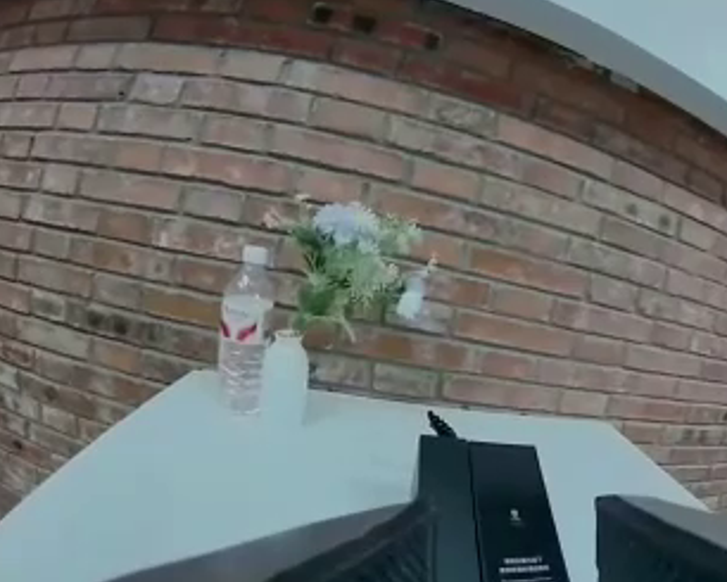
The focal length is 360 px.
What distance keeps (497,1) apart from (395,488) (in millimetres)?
712

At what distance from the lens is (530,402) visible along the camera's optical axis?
24.20 inches

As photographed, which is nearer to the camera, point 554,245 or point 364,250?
point 364,250

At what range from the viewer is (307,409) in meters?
0.57

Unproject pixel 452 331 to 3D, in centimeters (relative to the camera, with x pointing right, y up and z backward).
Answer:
(15.1, -7.0, -61.7)

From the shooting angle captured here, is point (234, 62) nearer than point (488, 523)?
No

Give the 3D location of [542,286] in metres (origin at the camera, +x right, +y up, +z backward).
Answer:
(0.315, 0.013, -0.591)

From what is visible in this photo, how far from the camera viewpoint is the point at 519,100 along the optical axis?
0.57 m

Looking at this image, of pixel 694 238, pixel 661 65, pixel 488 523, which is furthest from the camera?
pixel 694 238

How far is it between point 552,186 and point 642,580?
0.65 metres

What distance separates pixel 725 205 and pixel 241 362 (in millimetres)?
989

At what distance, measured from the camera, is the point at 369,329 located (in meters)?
0.63

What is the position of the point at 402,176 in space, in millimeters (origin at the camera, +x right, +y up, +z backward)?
(58, 190, -604)

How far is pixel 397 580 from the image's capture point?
3.00 inches

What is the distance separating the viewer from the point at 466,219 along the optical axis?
1.959 feet

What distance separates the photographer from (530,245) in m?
0.59

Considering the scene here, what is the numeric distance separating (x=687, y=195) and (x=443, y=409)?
681 millimetres

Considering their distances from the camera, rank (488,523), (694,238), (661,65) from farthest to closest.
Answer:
1. (694,238)
2. (661,65)
3. (488,523)

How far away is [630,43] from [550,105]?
17.9 centimetres

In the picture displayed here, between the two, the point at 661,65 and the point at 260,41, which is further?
the point at 260,41

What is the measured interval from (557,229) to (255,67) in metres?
0.60

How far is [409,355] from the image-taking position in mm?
630

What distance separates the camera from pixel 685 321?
0.56 metres
